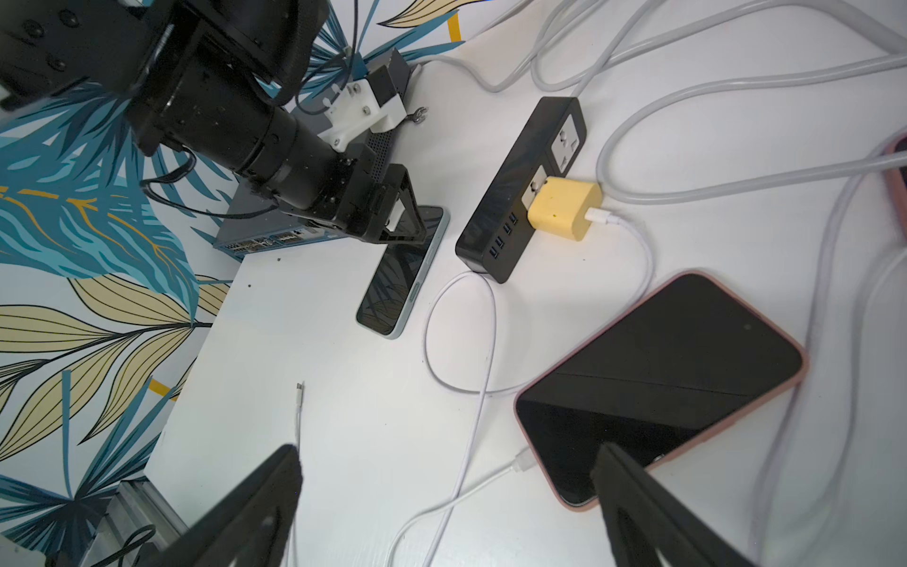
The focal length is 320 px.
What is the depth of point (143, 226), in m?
0.591
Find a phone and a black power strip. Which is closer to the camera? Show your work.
Phone: at (663, 378), depth ~ 18.7 cm
Black power strip: at (520, 192), depth ~ 25.7 cm
Compare the depths: 18.7 < 25.7
Answer: phone
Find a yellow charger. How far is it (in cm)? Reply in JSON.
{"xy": [564, 215], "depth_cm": 24.8}
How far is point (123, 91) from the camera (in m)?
0.160
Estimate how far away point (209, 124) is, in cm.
19.3
